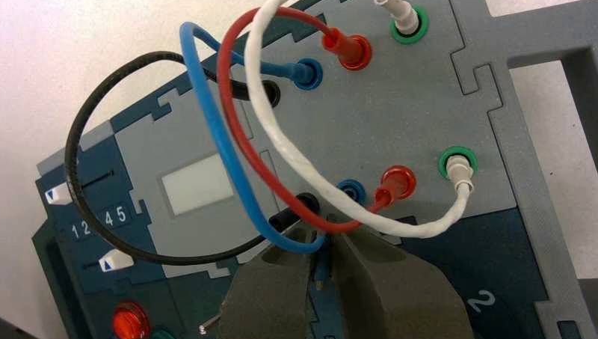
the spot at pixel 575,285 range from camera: 0.114 metres.
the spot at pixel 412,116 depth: 0.128 metres.
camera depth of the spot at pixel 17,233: 0.456 metres.
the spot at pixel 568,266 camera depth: 0.114 metres.
